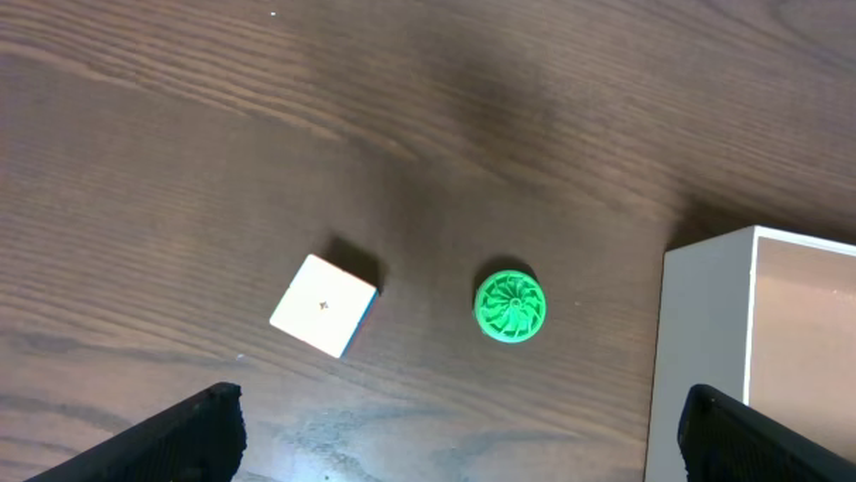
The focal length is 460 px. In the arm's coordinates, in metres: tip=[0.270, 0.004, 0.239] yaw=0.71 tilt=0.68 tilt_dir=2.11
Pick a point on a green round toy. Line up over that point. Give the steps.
Green round toy: at (510, 301)
Where the gripper would land: (405, 362)
Gap right in the picture ≈ 0.072 m
Gap up in the picture ≈ 0.044 m
Picture right, in the arm's axes = (cos(yaw), sin(yaw)) = (cos(0.71), sin(0.71)) = (0.758, 0.652)
Picture up, in the arm's axes = (-sin(yaw), cos(yaw)) = (-0.652, 0.758)
Move = gap right × picture right + gap up × picture up = 0.072 × (0.758, 0.652) + 0.044 × (-0.652, 0.758) = (0.026, 0.080) m
New position = tip + move = (0.270, 0.004) + (0.026, 0.080) = (0.296, 0.084) m
Distance to move = √(0.026² + 0.080²) = 0.084 m
Lined up before moving (within 0.02 m)? 0.084 ≥ 0.02, so no
